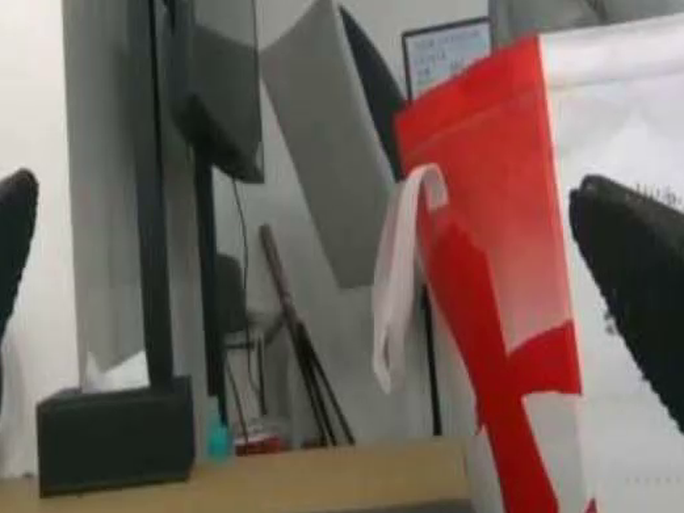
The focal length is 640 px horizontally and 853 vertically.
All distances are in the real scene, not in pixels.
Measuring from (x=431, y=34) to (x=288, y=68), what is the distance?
103.8 centimetres

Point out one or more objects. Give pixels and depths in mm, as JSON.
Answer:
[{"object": "bag", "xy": [636, 129], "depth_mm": 323}]

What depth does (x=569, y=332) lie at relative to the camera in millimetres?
322

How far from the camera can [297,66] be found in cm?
193.3

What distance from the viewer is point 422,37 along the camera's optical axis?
2.80m

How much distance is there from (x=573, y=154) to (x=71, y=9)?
91.6cm

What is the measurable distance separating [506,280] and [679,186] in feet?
0.28

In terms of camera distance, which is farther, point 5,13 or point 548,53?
point 5,13

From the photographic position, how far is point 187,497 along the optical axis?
74.5 cm

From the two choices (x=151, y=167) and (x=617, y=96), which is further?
(x=151, y=167)

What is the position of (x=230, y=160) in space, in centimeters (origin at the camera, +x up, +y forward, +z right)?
(15.3, 132.9, -23.5)

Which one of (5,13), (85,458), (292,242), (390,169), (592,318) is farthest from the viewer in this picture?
(292,242)

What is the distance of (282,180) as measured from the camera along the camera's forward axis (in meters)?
3.00

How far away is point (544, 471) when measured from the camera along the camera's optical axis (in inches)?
13.07

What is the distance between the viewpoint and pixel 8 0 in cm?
94.4

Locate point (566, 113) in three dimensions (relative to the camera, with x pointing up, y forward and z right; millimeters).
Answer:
(54, 326, 112)

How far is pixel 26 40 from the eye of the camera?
0.94 meters
